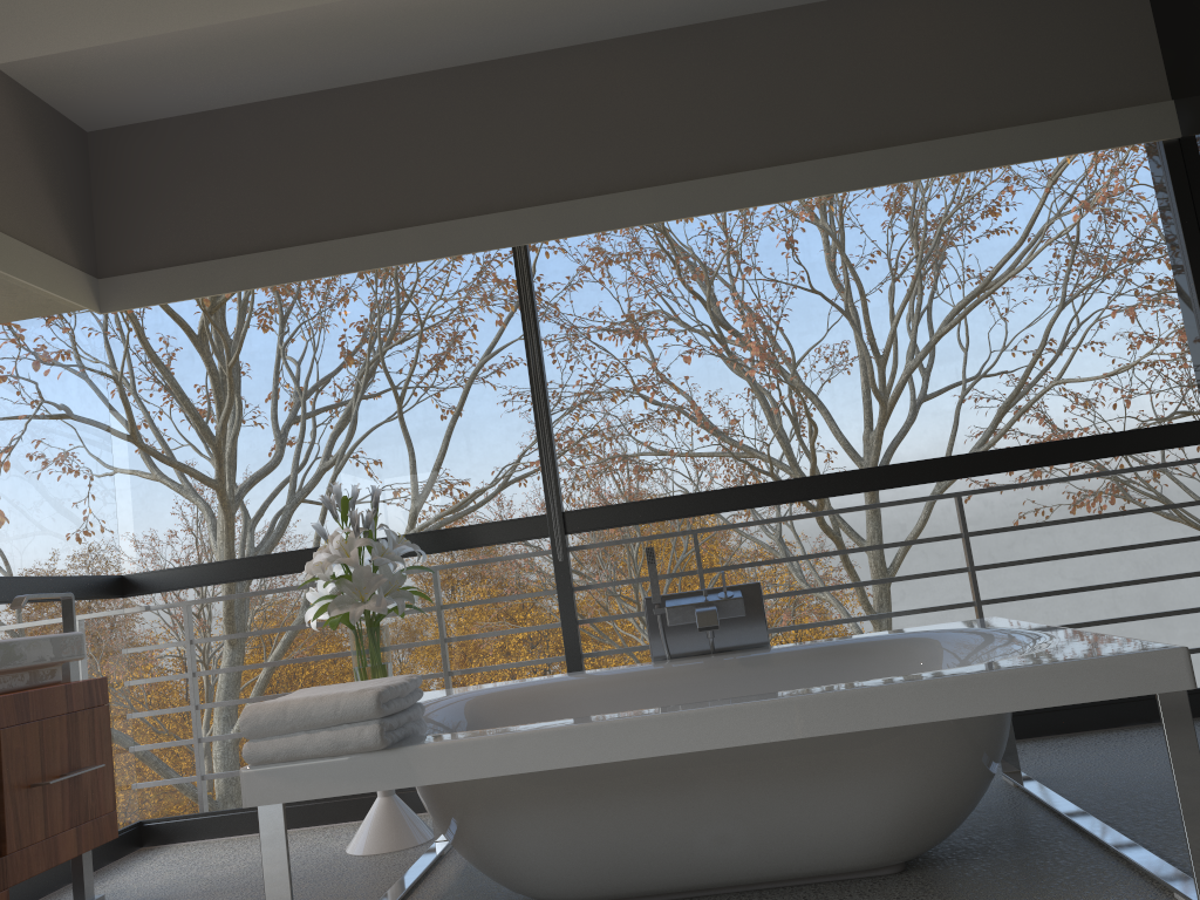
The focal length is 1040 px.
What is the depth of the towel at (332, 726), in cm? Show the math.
Edge pixels: (240, 733), (423, 708)
True size: about 41.5 cm
Size in the image = sqrt((423 - 240)^2 + (733 - 708)^2) = 185 px
Depth = focal length * true size / size in the image = 1040 * 41.5 / 185 = 233.3 cm
